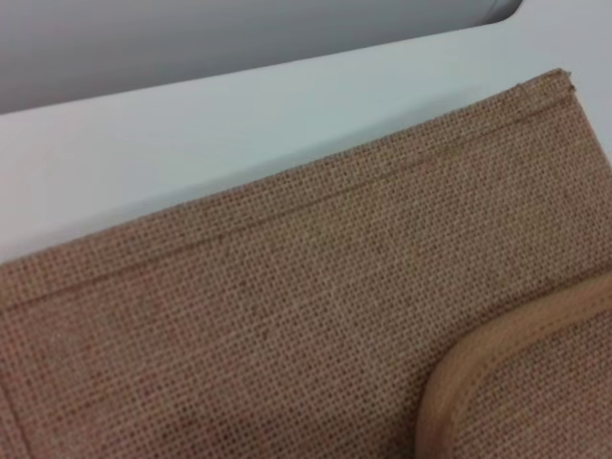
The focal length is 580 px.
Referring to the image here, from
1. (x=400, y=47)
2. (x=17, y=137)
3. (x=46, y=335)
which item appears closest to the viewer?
(x=46, y=335)

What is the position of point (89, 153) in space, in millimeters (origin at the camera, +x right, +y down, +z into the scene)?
(-79, -30, 221)

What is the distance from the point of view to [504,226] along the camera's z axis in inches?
8.82

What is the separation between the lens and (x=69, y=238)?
204mm

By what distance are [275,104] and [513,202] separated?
105 mm

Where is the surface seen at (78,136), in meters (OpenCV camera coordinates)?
(-0.084, -0.037, 0.223)

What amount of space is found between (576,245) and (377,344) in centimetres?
9.3

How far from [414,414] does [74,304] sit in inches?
4.59

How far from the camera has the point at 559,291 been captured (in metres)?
0.22

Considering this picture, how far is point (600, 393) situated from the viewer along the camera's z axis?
0.22 m

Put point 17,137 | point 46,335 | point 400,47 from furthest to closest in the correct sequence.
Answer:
1. point 400,47
2. point 17,137
3. point 46,335

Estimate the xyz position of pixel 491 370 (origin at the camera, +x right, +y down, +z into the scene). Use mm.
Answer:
(68, 49, 207)

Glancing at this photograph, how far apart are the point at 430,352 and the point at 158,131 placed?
134mm

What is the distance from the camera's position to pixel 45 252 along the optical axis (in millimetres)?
178

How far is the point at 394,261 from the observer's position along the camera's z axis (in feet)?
0.69

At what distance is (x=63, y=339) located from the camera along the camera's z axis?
0.18m

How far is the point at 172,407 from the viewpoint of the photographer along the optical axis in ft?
0.59

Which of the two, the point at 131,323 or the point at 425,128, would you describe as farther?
the point at 425,128

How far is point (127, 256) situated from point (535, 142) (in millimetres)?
163

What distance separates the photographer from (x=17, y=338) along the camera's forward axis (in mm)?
173

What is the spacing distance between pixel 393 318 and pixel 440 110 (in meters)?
0.11

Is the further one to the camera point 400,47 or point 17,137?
point 400,47

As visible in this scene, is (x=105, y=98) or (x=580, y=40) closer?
(x=105, y=98)
